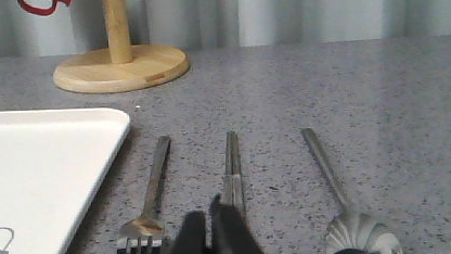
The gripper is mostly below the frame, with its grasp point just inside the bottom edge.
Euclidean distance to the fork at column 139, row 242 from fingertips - 16 centimeters
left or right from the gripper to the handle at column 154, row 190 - Left
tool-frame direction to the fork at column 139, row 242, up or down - Down
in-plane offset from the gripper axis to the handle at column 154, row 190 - Left by 4 centimeters and down by 10 centimeters
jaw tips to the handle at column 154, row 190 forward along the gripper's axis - 20 centimeters
